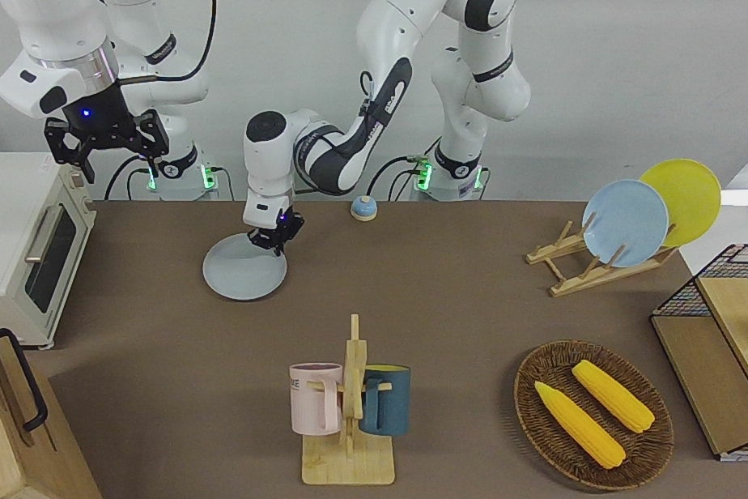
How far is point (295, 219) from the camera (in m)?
1.073
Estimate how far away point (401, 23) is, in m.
0.814
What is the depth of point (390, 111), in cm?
86.2
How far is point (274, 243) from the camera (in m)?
1.088
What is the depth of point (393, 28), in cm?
81.5
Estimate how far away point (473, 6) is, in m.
0.845
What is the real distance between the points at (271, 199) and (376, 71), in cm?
28.9
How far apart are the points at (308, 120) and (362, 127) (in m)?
0.106
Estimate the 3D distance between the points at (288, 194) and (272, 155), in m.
0.108
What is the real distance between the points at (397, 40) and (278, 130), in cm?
24.6
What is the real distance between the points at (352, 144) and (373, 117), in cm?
5.6
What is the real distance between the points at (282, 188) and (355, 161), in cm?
14.8
